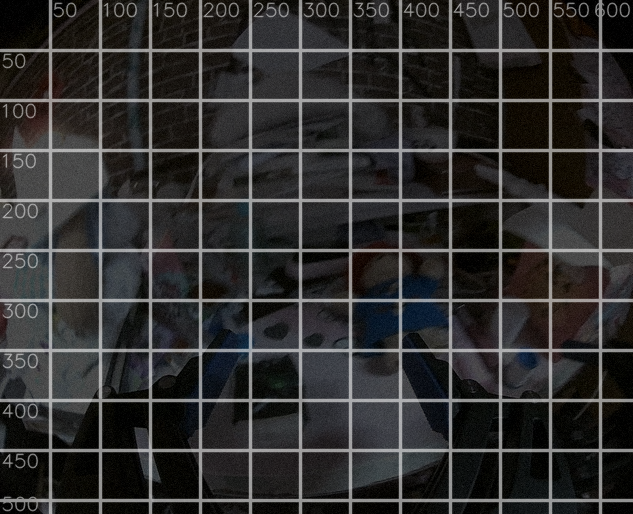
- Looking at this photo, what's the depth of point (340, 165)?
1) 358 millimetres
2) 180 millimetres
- 1) 358 millimetres
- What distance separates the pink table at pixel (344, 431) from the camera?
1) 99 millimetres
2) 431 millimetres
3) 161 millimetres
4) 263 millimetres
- 3) 161 millimetres
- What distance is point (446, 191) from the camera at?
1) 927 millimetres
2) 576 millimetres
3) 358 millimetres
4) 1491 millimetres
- 3) 358 millimetres
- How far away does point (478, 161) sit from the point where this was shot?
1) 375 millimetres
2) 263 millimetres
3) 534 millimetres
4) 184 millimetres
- 1) 375 millimetres
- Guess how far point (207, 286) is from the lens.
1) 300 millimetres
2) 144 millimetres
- 1) 300 millimetres
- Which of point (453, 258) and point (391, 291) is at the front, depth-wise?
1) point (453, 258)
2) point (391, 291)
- 2) point (391, 291)
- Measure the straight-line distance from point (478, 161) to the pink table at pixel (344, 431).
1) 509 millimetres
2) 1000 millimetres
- 1) 509 millimetres
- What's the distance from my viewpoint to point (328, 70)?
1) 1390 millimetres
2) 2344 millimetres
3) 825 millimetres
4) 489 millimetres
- 4) 489 millimetres
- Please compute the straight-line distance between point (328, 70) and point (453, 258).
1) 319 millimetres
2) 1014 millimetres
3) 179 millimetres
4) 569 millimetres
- 4) 569 millimetres
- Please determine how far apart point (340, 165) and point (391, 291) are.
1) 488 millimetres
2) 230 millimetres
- 2) 230 millimetres
